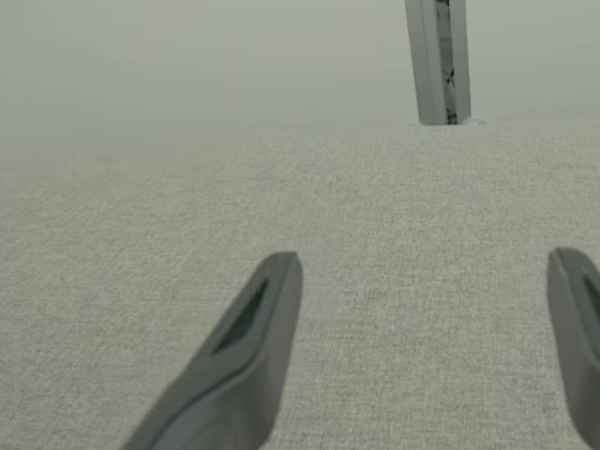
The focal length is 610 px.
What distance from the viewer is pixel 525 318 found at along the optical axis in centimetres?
24.5

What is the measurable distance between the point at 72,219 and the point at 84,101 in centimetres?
45.1

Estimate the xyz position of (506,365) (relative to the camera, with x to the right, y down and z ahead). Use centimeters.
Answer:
(7.7, 5.3, 22.9)

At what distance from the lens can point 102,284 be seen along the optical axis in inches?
12.91

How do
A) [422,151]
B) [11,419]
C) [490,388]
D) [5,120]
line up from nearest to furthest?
[490,388] < [11,419] < [422,151] < [5,120]

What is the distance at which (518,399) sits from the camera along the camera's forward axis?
0.710 ft

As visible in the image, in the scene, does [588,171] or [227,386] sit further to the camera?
[588,171]

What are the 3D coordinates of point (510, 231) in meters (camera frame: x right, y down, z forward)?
(0.102, 0.004, 0.294)

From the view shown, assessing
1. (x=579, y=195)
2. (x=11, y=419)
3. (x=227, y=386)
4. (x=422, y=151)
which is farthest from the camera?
(x=422, y=151)

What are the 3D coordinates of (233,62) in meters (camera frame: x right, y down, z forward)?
(-0.078, -0.189, 0.725)

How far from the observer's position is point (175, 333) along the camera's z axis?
285 mm

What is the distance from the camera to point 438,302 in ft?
0.86

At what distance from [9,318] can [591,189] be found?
0.975 ft

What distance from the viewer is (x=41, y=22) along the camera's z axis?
0.76 metres

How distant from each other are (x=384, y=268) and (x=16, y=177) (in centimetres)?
32.3

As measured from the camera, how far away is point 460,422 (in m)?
0.22

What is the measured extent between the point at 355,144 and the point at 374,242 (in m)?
0.13

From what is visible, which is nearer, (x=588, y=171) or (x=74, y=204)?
(x=588, y=171)

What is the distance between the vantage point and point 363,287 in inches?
11.09

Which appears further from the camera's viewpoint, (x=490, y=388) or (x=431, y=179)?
(x=431, y=179)

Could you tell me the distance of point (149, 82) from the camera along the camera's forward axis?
0.77 metres

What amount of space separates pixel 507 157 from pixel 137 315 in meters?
0.22

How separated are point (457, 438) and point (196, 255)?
6.67 inches
